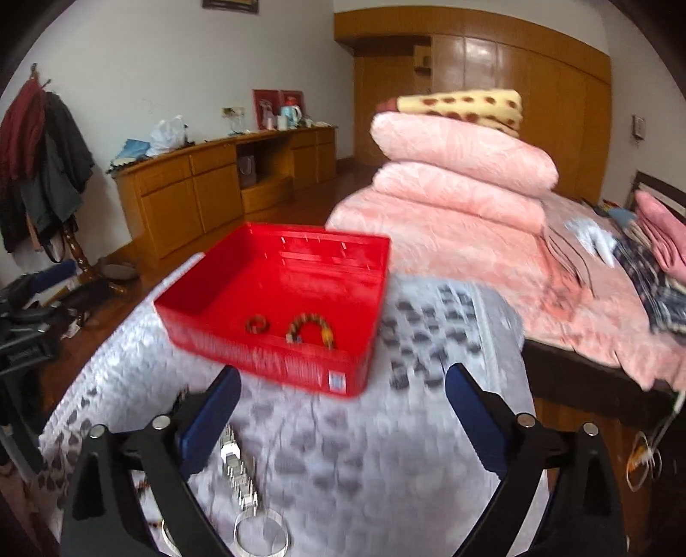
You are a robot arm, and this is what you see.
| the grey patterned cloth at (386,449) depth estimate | 0.198 m. |
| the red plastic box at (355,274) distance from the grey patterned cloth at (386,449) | 0.270 m. |
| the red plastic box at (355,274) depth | 0.412 m. |
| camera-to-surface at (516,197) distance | 0.693 m. |
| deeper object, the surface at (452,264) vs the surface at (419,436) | The surface at (452,264). |
